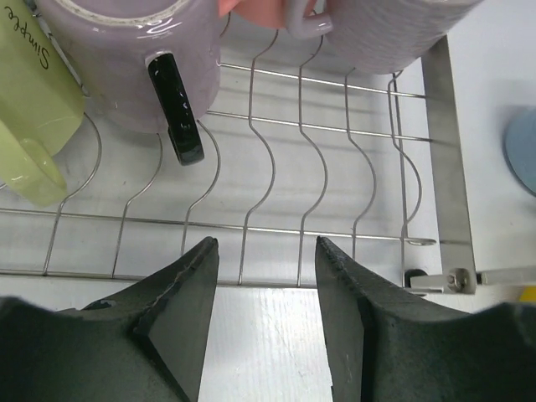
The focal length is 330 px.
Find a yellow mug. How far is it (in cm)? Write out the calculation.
Position in the image: (42, 98)
Opposite edges: (42, 31), (42, 205)
Size in the image = 205 - 31 = 174 px
Physical size: about 8.4 cm
Depth = focal length * physical size / size in the image = 330 * 8.4 / 174 = 15.9 cm
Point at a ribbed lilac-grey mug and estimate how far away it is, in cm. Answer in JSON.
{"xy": [380, 35], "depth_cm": 22.3}
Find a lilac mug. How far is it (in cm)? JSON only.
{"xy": [127, 48], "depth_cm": 14.1}
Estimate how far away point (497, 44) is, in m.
0.376
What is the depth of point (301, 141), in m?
0.289
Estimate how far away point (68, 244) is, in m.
0.228
